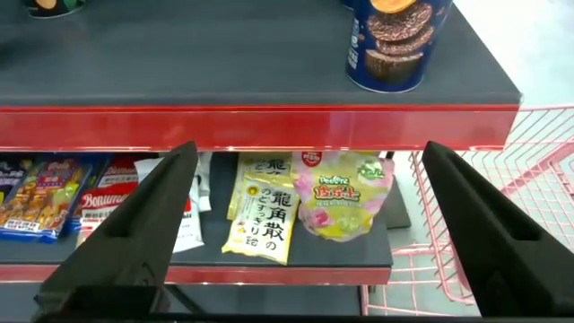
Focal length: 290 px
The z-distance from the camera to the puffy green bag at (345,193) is 20.3 inches.
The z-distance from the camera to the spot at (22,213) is 24.7 inches.
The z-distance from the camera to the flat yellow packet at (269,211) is 24.3 inches.
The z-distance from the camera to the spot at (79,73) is 10.8 inches.
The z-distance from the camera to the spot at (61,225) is 24.2 inches.
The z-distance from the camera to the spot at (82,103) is 9.8 inches.
